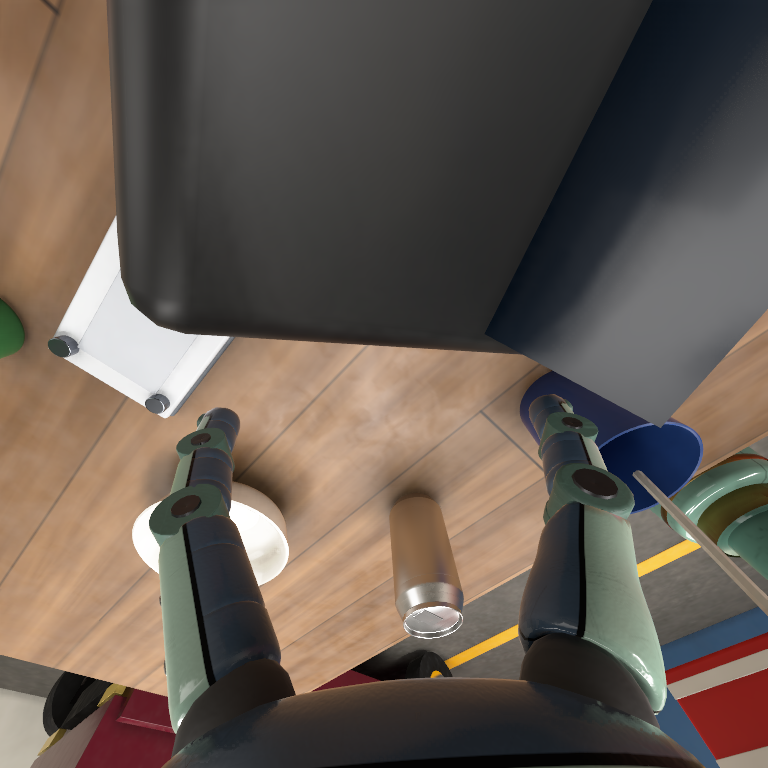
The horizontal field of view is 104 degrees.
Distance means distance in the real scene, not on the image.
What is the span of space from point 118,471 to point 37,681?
12.576 feet

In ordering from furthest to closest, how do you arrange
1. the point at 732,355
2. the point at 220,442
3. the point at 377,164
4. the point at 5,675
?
the point at 5,675 → the point at 732,355 → the point at 220,442 → the point at 377,164

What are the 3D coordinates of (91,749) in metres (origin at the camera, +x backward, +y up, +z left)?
(-1.141, -1.404, 1.123)

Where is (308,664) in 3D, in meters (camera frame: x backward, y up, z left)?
(-0.529, -0.499, 0.134)

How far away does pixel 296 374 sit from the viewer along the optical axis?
274 mm

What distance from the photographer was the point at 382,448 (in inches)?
12.47

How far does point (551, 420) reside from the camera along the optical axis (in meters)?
0.08

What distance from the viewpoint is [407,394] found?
0.29 m

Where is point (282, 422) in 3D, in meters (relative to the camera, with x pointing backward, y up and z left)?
(-0.296, -0.038, 0.101)

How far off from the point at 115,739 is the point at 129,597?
5.083ft

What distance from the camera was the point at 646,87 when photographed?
0.04m

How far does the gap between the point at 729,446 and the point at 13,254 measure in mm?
697

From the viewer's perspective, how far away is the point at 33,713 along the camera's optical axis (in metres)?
2.35

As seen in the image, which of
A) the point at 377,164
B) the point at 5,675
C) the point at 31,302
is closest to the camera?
the point at 377,164

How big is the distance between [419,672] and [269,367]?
286.3 cm

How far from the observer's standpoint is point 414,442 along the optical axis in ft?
1.03

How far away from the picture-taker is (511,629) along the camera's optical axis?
2.26 meters

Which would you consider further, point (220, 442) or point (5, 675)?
point (5, 675)

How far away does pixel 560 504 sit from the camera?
58 mm

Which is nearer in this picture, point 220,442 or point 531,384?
point 220,442

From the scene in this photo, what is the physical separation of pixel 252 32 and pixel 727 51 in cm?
5.7

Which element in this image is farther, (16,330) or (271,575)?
(271,575)

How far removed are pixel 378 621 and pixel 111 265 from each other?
1.849 ft
